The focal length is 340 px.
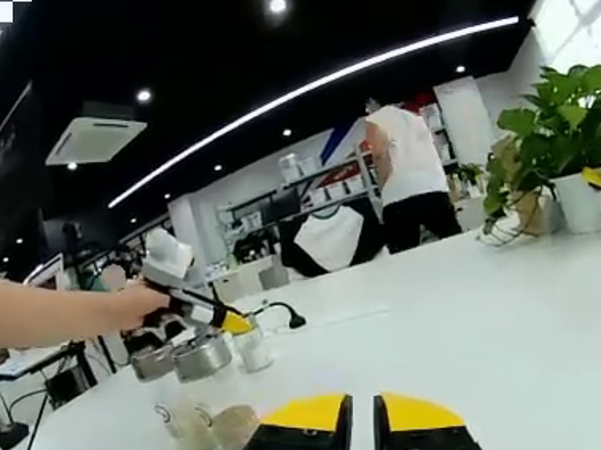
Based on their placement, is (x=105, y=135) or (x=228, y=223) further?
(x=228, y=223)

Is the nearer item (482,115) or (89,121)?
(89,121)

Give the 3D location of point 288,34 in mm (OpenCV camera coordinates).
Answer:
(-200, -1964, 3078)

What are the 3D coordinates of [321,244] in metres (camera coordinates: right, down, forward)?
(0.094, 0.084, 1.475)

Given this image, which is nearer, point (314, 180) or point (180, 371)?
point (180, 371)

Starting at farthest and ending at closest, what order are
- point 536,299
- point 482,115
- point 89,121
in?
point 482,115 > point 89,121 > point 536,299

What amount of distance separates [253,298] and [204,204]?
4619 mm

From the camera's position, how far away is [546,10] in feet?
7.819

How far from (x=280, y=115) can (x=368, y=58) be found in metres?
1.902

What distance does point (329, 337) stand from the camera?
1.751 feet

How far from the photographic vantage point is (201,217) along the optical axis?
5.586 meters

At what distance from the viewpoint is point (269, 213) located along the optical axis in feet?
14.290

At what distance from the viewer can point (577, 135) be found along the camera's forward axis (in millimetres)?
454

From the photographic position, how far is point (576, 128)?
0.445m

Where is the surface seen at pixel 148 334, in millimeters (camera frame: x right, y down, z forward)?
(-1197, 806, 2300)

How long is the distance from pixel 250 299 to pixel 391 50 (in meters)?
3.345

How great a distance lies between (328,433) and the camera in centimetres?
7.4

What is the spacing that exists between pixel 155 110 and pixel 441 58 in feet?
12.969

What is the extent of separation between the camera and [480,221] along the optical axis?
257.7cm

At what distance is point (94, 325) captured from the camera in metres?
0.389

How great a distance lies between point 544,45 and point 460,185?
231.1 centimetres

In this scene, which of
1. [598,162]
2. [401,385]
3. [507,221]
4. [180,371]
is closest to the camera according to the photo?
[180,371]

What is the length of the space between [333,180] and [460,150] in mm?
2059
